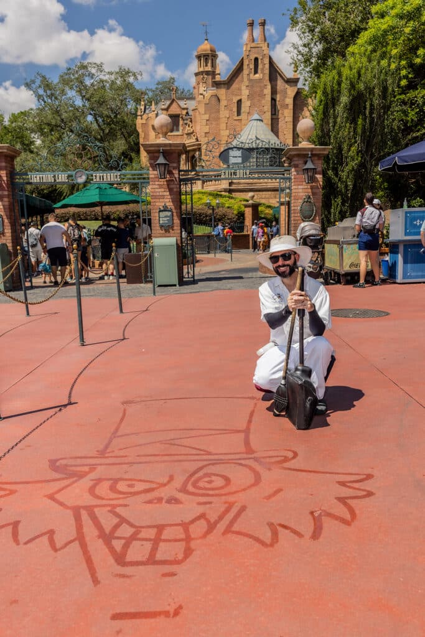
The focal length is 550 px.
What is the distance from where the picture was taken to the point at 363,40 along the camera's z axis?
22750 mm

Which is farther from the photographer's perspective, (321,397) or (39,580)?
(321,397)

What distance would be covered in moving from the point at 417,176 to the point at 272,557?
20.6 metres

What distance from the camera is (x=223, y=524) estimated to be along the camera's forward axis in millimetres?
2752

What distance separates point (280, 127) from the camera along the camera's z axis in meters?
59.4

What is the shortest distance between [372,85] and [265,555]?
17.9 metres

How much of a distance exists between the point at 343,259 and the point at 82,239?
820 centimetres

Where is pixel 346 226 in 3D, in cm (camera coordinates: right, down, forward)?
(307, -212, 1258)

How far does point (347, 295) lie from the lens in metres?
10.8

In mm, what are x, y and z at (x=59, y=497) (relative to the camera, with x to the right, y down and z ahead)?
(-861, 1006, 3088)

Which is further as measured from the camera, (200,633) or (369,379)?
(369,379)

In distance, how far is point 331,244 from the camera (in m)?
13.2

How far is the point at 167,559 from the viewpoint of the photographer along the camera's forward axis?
247 centimetres

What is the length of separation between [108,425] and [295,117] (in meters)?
60.7

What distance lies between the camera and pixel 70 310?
34.1ft

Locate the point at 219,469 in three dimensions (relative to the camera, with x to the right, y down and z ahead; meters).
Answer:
(0.05, 0.93, 3.37)

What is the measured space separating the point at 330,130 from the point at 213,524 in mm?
16270

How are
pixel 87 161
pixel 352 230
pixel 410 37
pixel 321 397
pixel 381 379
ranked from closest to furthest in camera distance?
pixel 321 397, pixel 381 379, pixel 352 230, pixel 87 161, pixel 410 37

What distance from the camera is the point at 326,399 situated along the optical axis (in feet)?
15.3

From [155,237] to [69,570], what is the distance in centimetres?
1230

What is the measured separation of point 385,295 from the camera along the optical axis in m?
10.5

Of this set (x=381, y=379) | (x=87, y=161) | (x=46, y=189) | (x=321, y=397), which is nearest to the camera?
(x=321, y=397)

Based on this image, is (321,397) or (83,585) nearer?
(83,585)
